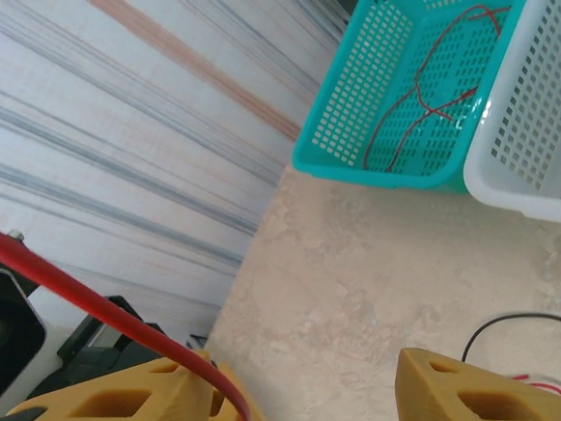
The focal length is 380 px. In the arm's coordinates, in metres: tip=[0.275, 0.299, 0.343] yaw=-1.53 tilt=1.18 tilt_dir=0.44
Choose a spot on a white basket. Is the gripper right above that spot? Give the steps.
White basket: pixel (518, 168)
Where the gripper would land: (304, 366)
Error right in the image ~ 0.022 m
Error up in the image ~ 0.215 m
Image right, in the arm's axes = (cos(yaw), sin(yaw)) = (cos(-1.53), sin(-1.53)) = (0.041, -0.999)
Image up, in the arm's axes = (-sin(yaw), cos(yaw)) = (0.999, 0.041)
Move = error right * image right + error up * image up = 0.022 * (0.041, -0.999) + 0.215 * (0.999, 0.041) = (0.216, -0.013) m
Goal = tip + move = (0.275, 0.299) + (0.216, -0.013) = (0.491, 0.286) m
Distance to move = sqrt(0.216**2 + (-0.013)**2) = 0.216 m
Lined up (within 0.02 m)? 0.216 >= 0.02, so no
